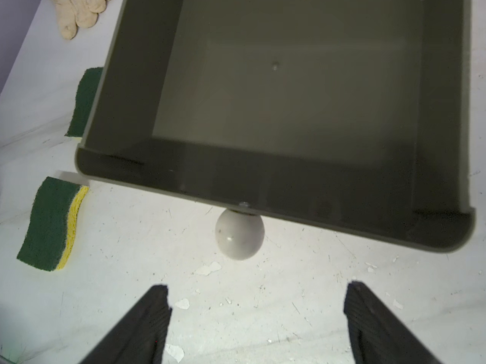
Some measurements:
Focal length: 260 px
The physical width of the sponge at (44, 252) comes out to 6.7 centimetres.
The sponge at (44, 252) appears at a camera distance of 34.6 centimetres.
